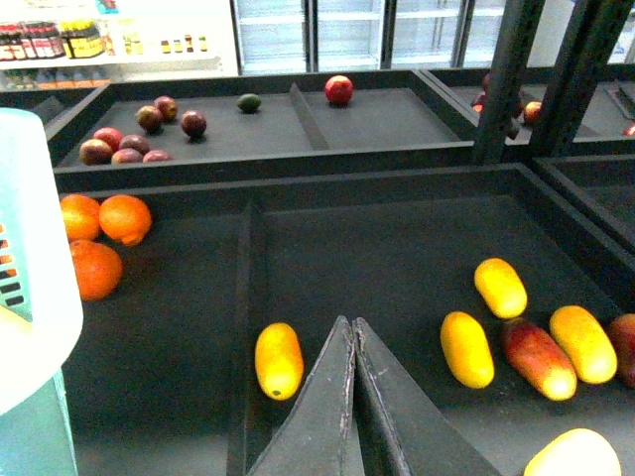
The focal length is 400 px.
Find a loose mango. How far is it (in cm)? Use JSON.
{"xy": [279, 360], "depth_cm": 51.1}
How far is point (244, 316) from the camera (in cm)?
60.2
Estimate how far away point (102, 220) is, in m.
0.764
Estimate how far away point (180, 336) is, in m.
0.599
